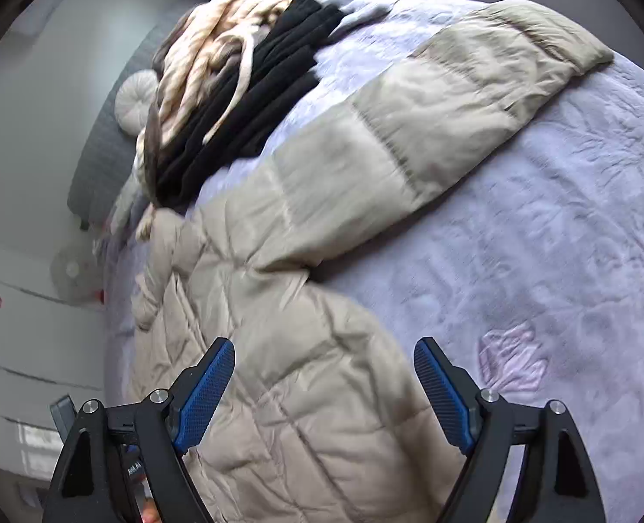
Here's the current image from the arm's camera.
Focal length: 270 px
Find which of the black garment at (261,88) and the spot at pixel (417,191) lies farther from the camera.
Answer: the black garment at (261,88)
